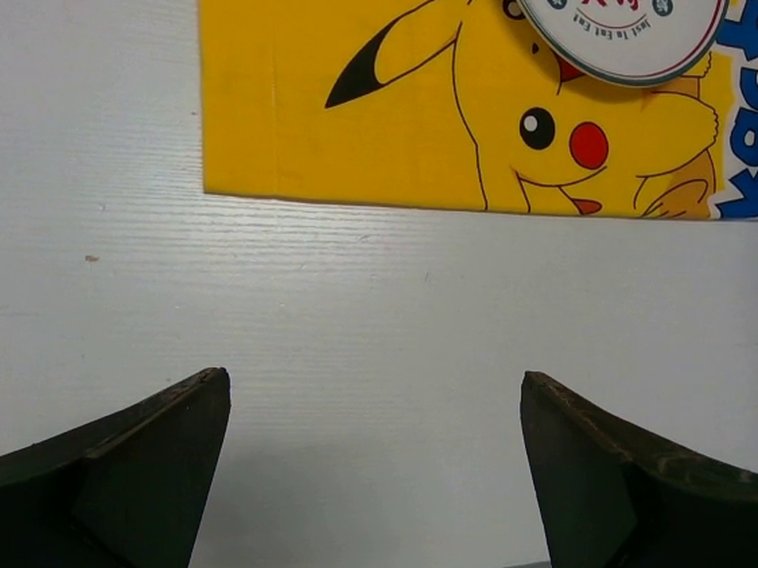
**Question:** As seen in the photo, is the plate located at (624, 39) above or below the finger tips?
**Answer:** The plate located at (624, 39) appears above the finger tips in the photo.

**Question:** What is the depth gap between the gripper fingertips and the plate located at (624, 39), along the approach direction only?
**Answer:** Approximately 33 cm.

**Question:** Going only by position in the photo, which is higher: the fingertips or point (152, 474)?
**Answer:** In the photo, the fingertips appear higher than point (152, 474).

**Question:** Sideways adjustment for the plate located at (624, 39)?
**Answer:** That's 18 cm to the right.

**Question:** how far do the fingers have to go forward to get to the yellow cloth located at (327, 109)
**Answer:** Around 23 cm to go.

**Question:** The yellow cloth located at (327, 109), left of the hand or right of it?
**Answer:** I'd say left.

